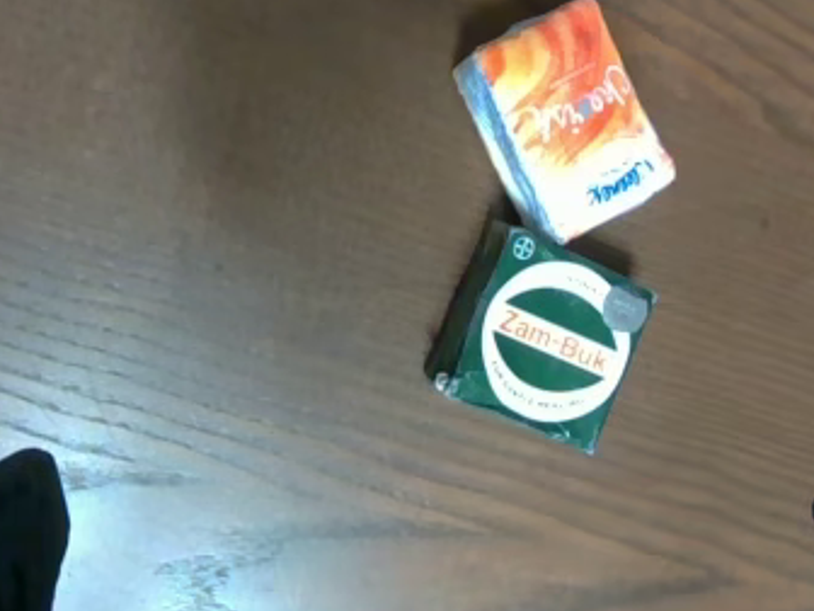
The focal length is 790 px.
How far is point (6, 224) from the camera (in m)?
0.243
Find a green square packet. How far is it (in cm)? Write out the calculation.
Position in the image: (543, 323)
Edge pixels: (453, 299), (626, 370)
Apparent size = √((626 − 453)² + (370 − 299)²) = 187 px
Physical size ≈ 6.5 cm
Depth = focal length × physical size / apparent size = 790 × 6.5 / 187 = 27.5 cm
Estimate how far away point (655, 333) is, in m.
0.310
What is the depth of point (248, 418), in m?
0.265
